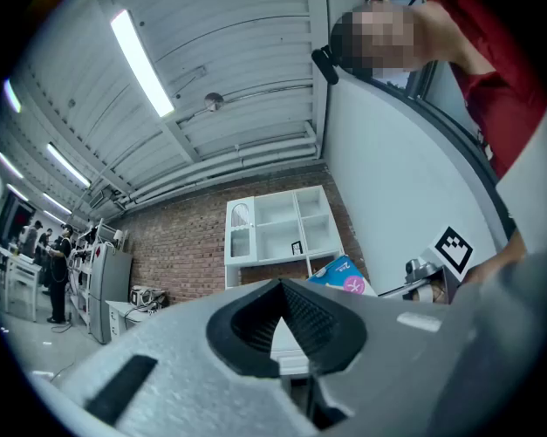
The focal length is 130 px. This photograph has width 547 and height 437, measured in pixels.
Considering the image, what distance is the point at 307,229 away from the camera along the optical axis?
52.40 inches

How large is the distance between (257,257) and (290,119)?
177.4 cm

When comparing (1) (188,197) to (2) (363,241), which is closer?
(2) (363,241)

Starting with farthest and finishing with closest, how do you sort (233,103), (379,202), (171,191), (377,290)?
(171,191) > (233,103) > (377,290) > (379,202)

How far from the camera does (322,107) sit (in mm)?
1200

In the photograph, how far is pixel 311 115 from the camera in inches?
58.25

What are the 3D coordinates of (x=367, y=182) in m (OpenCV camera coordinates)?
(0.816, -0.309, 0.973)

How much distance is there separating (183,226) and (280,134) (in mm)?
1958

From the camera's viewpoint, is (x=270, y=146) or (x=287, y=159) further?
(x=287, y=159)

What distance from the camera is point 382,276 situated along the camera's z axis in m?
0.897

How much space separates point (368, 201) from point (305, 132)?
4.484 ft

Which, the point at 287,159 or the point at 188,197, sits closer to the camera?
the point at 287,159

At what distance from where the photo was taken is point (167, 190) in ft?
6.048

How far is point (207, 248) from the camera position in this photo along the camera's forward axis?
4.972ft

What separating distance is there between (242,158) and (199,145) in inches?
29.61

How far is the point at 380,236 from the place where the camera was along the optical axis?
90.7cm

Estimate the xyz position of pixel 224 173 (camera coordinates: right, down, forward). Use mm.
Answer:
(-732, -678, 1843)

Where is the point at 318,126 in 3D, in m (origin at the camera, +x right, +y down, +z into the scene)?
(0.574, -1.178, 1.413)

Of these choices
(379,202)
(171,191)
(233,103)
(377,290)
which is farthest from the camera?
(171,191)

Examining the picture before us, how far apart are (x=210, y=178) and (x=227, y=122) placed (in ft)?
2.752

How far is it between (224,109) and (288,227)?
64.06 inches

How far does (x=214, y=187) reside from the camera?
6.420 ft

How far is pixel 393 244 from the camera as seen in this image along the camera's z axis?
0.766m
